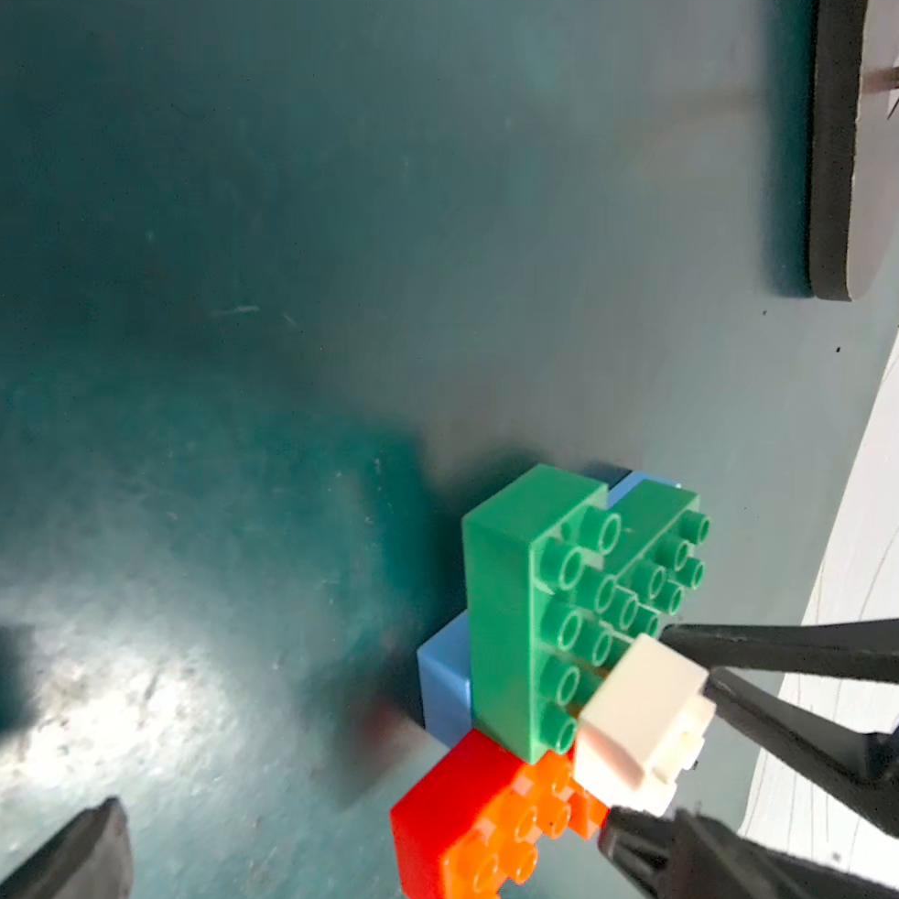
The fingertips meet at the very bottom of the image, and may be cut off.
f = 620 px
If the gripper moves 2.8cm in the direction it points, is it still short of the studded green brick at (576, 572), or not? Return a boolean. true
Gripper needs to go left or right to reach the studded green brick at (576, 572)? right
